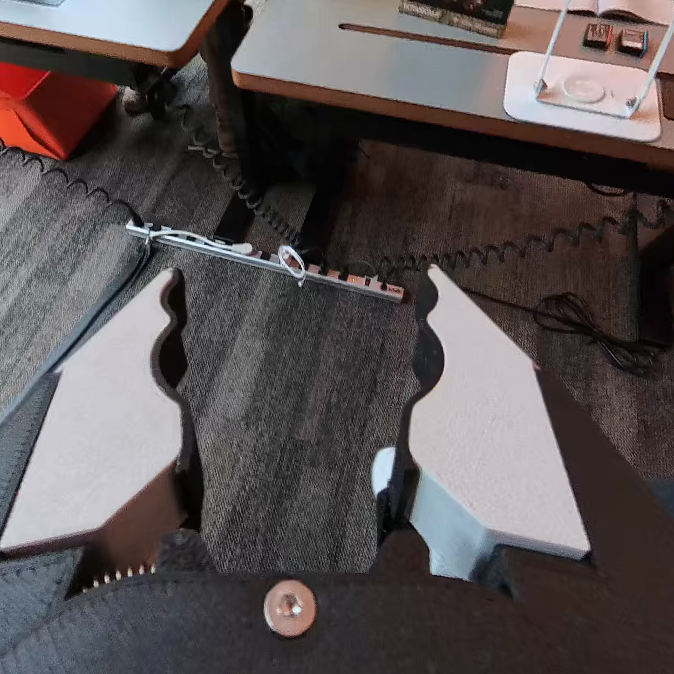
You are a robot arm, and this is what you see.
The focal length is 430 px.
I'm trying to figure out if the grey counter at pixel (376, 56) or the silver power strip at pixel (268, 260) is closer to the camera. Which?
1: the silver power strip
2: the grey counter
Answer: 2
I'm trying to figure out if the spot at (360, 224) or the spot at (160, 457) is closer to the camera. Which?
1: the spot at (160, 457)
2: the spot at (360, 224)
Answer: 1
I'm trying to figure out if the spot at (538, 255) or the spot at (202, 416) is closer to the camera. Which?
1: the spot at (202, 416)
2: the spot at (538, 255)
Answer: 1
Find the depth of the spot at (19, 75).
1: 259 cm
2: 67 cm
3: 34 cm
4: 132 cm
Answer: 4
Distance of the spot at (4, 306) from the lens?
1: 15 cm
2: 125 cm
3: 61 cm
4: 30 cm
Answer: 2
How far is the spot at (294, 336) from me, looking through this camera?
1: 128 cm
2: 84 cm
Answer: 1
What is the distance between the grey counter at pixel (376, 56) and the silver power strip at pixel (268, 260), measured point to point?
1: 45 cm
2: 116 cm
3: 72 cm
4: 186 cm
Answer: 3
